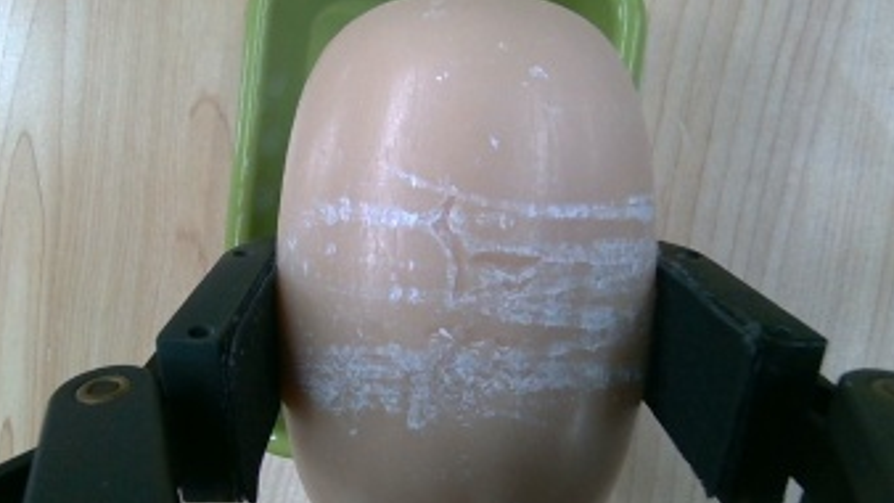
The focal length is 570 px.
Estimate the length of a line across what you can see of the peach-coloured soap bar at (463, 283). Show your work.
Real span: about 5.5 cm
Edge pixels: (279, 283), (651, 283)
Apparent span = 651 - 279 = 372 px
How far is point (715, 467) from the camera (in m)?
0.074
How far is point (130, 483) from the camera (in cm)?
5.5
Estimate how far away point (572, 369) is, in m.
0.079
